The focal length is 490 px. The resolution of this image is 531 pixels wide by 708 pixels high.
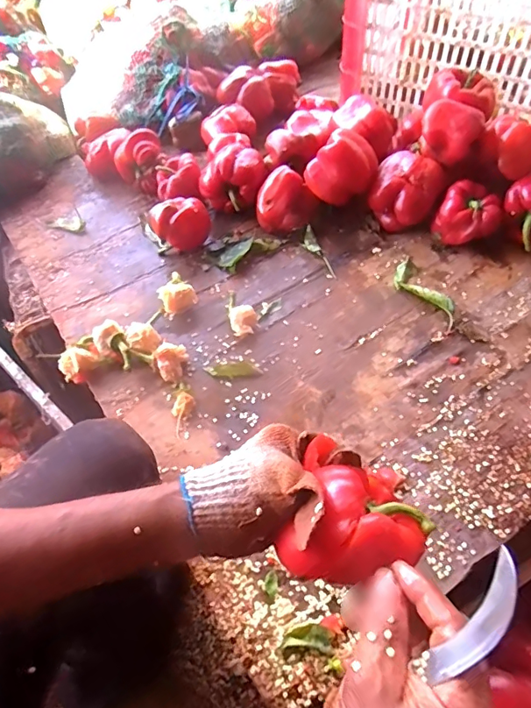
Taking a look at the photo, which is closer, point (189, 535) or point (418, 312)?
point (189, 535)

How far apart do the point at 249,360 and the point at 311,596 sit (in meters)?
0.290

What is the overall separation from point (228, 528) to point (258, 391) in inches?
11.57

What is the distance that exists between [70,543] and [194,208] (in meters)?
0.534

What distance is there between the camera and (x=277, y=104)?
1.026m

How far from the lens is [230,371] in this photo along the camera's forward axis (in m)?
0.633

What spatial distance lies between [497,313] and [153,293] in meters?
0.489

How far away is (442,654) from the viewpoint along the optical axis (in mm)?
259

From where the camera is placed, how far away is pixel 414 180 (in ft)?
2.338

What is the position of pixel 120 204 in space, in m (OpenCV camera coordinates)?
(-0.260, -0.268, 0.874)

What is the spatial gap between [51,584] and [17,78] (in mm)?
1130

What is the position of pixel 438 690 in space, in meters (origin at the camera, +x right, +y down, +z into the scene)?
(0.088, 0.172, 0.249)

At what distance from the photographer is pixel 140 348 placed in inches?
25.05

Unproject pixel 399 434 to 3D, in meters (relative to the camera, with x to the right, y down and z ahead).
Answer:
(0.156, 0.094, 0.568)

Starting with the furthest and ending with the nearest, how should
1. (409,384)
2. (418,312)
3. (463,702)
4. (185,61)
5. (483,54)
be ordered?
(185,61)
(483,54)
(418,312)
(409,384)
(463,702)

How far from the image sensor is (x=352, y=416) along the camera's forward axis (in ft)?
1.919

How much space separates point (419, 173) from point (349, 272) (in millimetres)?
173

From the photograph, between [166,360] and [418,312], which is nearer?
[166,360]

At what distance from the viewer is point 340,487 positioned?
1.056 ft

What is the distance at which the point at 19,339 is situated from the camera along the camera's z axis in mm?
731

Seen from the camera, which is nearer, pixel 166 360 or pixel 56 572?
pixel 56 572

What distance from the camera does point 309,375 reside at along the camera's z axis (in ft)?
2.044

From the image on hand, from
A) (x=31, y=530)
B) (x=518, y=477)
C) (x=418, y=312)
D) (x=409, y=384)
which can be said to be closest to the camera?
(x=31, y=530)
